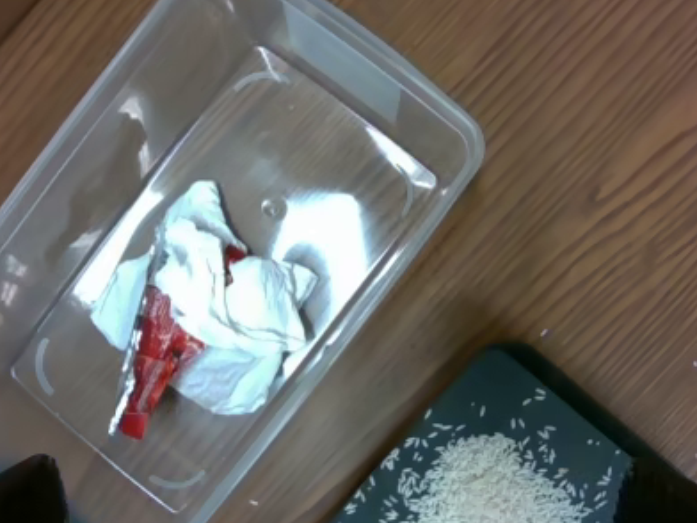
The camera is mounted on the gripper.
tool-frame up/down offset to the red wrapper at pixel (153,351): Down by 12 cm
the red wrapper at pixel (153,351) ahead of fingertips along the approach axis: 23 cm
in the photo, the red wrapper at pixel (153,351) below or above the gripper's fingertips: Above
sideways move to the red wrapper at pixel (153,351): Left by 12 cm
